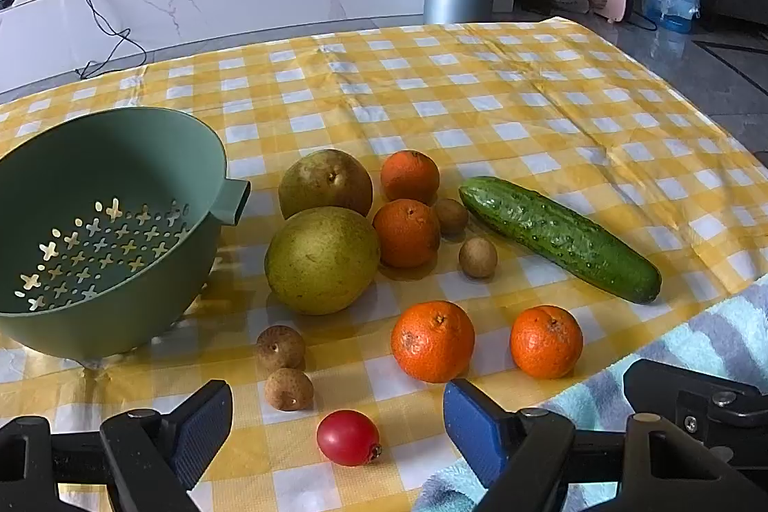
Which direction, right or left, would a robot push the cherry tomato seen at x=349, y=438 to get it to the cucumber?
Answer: right
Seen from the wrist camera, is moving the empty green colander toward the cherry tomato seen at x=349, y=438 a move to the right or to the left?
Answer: right
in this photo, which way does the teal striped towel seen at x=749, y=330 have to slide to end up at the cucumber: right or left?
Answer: left
